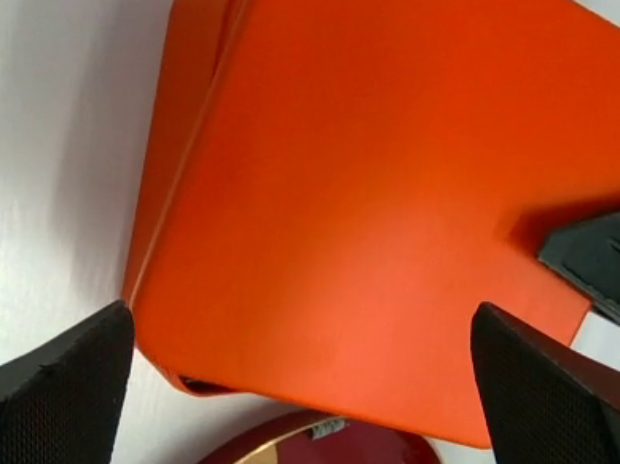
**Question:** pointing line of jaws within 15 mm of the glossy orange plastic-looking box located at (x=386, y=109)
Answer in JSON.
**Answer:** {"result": false}

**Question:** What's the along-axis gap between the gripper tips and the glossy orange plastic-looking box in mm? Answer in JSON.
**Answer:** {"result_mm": 95}

